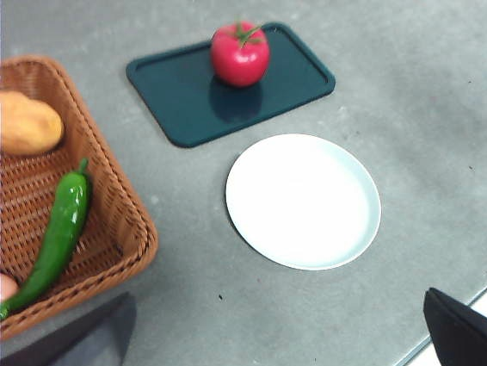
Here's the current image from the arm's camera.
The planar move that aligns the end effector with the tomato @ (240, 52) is 5.4 centimetres left and 8.0 centimetres up.
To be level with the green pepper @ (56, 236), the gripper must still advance 22.8 centimetres.
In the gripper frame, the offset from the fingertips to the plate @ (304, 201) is 2.6 centimetres right, 8.8 centimetres down and 34.3 centimetres forward.
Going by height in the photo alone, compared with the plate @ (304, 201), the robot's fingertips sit lower.
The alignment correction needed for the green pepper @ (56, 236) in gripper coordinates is 21.1 centimetres left and 8.3 centimetres down.
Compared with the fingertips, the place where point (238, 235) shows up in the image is higher.
